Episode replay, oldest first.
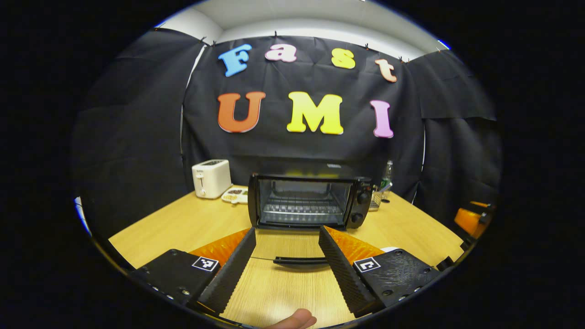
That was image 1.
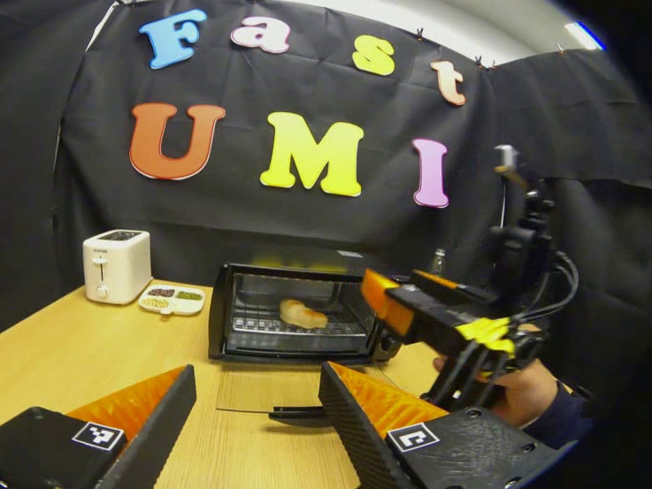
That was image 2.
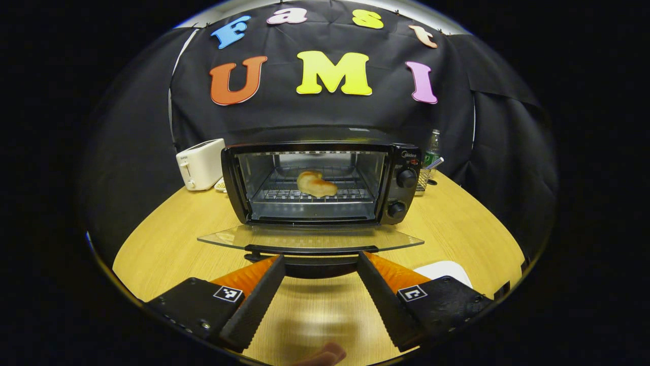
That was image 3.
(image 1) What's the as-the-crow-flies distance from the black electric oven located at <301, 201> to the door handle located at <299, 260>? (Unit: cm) 27.3 cm
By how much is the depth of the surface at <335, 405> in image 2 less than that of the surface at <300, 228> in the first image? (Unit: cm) 25.8 cm
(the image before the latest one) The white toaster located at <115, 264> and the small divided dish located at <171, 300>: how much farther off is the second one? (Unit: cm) 10.0 cm
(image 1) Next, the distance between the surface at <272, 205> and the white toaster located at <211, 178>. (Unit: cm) 28.3 cm
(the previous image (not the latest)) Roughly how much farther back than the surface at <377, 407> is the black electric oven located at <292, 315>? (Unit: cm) 35.6 cm
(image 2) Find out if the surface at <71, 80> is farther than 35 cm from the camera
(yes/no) Yes
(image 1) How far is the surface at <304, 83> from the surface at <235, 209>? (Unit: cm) 83.3 cm
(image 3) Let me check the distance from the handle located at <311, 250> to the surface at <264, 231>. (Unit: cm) 18.3 cm
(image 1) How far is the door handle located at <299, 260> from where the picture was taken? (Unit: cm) 23.6 cm
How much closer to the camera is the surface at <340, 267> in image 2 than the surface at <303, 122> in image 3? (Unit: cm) 16.1 cm
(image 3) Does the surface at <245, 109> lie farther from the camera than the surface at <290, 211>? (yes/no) Yes
